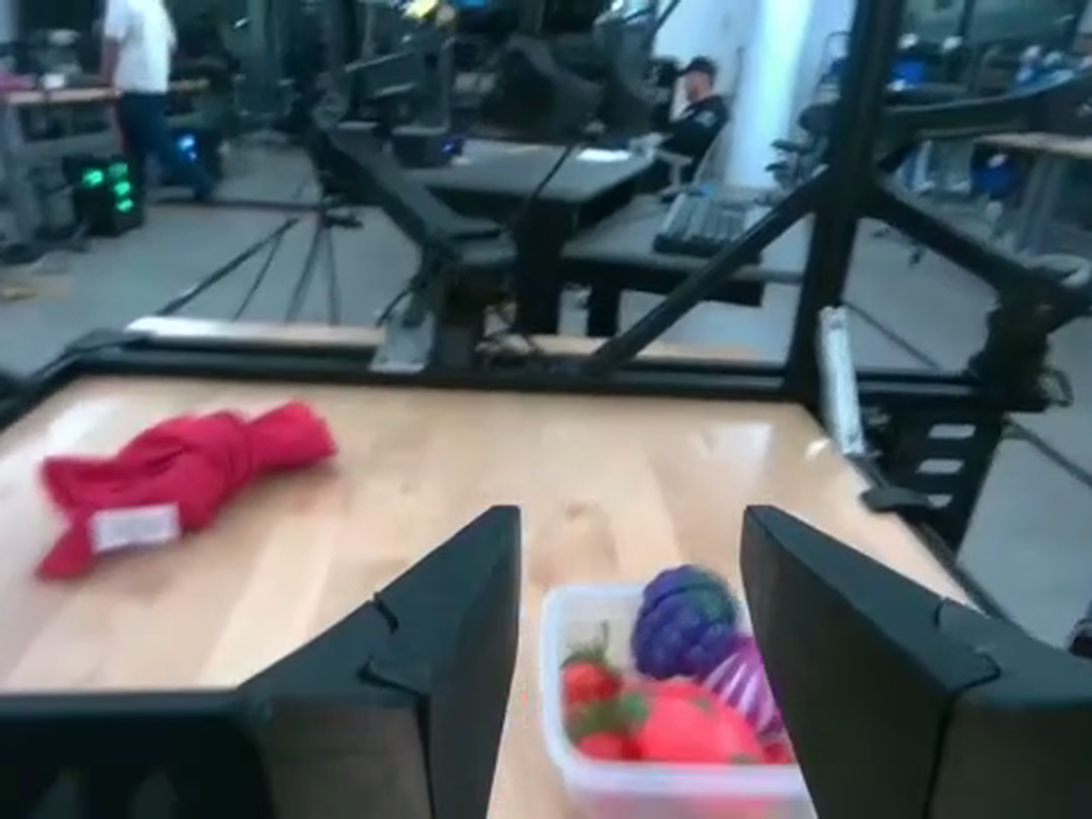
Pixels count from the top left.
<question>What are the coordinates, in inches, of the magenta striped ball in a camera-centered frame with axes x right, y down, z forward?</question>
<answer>(3.2, 4.9, 13.8)</answer>
